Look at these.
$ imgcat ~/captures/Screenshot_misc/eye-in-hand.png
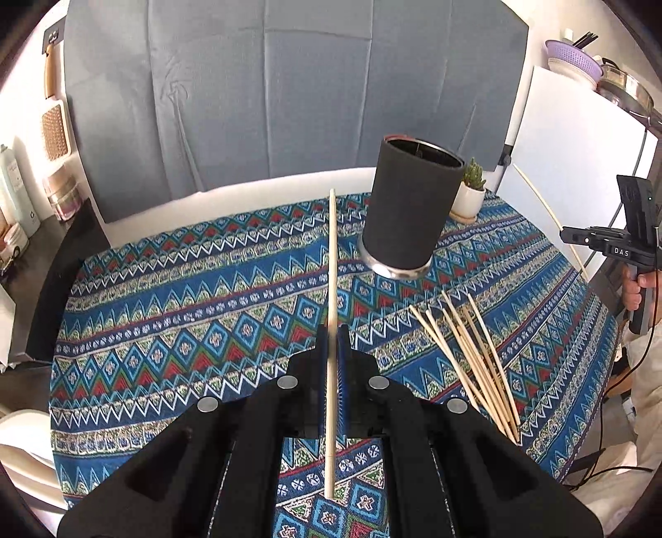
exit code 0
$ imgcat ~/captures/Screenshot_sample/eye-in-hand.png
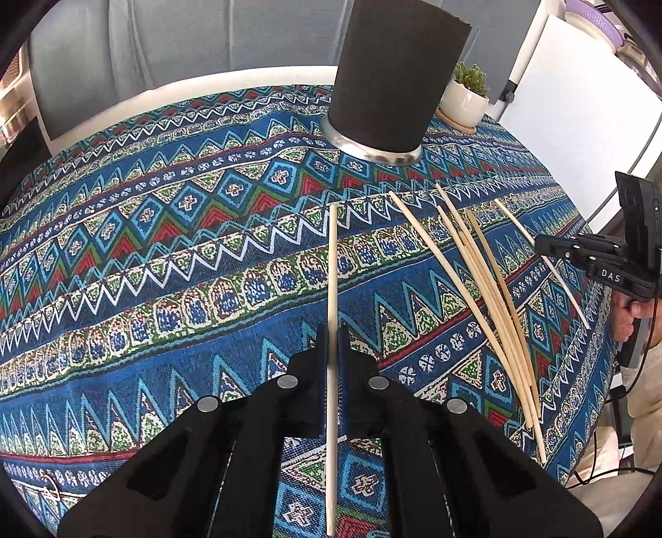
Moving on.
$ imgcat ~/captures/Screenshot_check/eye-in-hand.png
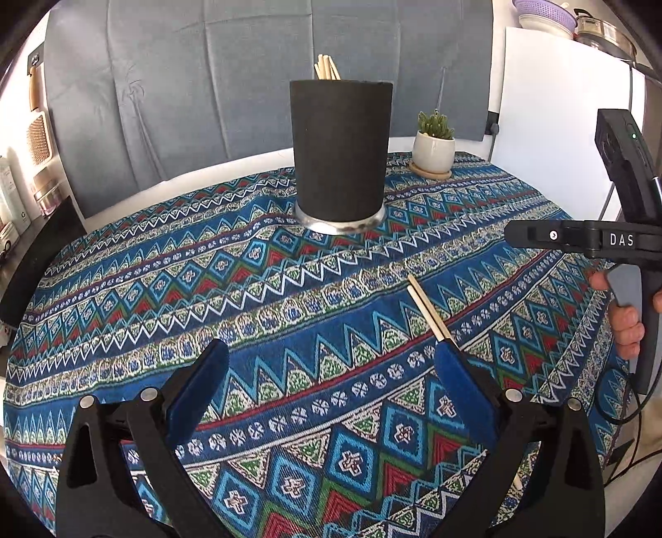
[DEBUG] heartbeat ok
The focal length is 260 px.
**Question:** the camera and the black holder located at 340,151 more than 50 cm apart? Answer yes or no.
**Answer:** No

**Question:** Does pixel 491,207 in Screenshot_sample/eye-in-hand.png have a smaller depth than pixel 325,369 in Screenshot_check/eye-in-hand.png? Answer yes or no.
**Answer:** No

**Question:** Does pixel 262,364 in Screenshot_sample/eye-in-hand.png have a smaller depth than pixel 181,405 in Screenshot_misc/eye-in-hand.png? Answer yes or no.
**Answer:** Yes

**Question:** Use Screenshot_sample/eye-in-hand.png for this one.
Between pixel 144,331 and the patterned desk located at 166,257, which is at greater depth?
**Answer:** The patterned desk located at 166,257

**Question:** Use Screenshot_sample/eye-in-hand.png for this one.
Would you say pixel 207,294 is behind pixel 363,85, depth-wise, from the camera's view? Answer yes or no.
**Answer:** No

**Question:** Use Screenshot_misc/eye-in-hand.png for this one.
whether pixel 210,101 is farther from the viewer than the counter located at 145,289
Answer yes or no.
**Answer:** Yes

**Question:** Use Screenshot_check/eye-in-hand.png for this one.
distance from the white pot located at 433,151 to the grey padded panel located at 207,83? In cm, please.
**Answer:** About 43.3 cm

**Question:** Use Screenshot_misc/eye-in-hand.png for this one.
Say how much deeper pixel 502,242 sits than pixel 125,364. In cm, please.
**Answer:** About 22.8 cm

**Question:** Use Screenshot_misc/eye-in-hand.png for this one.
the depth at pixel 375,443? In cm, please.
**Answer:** About 18.9 cm

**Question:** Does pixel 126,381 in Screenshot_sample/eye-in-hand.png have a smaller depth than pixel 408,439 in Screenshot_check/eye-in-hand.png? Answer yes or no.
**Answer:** Yes

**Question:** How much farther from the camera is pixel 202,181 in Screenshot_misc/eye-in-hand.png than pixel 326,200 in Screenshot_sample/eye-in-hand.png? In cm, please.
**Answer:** 25.5 cm

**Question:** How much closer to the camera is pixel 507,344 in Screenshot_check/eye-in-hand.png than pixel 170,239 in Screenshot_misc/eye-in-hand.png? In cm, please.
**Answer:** 18.0 cm

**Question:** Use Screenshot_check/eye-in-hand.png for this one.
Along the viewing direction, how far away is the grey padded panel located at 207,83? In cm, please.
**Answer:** About 34.0 cm

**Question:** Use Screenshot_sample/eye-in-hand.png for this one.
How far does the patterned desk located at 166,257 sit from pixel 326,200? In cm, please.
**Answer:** About 11.8 cm

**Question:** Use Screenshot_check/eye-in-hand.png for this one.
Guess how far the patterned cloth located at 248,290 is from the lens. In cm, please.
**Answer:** About 21.8 cm

